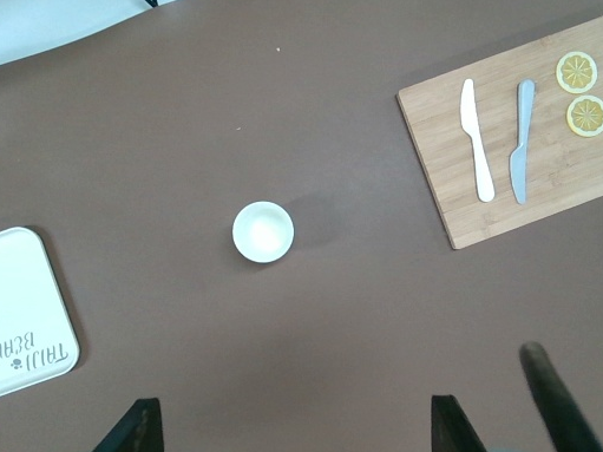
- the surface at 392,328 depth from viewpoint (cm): 64.3
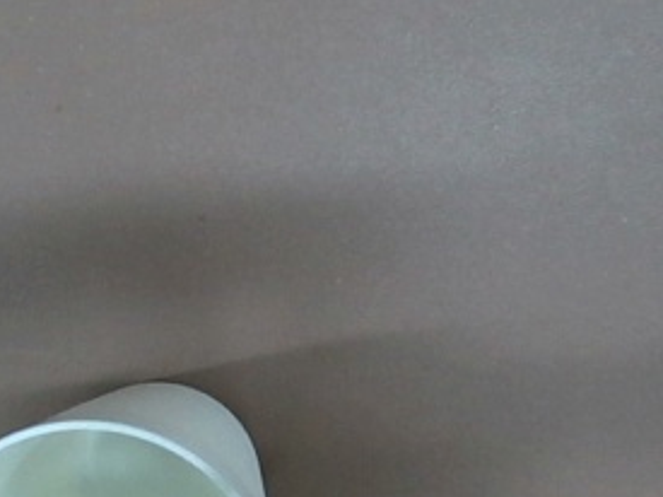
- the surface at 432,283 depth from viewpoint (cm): 26.1
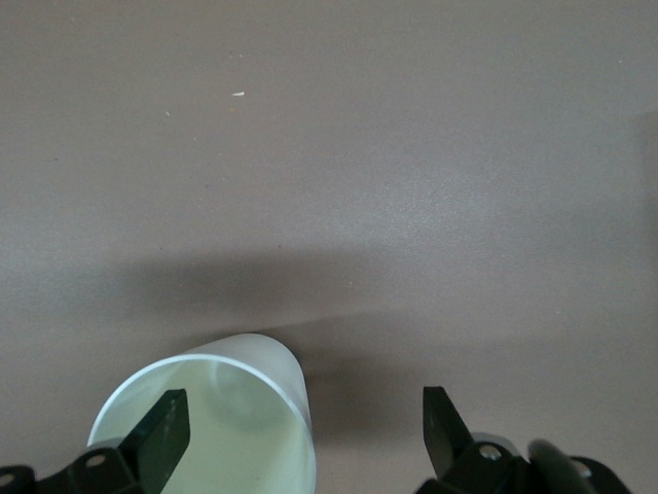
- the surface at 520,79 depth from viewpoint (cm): 20.7
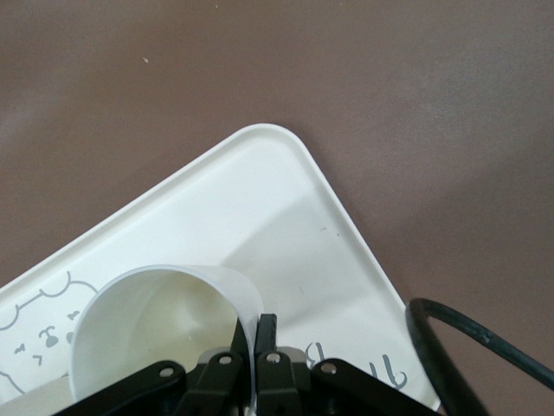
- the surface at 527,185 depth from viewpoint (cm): 21.6
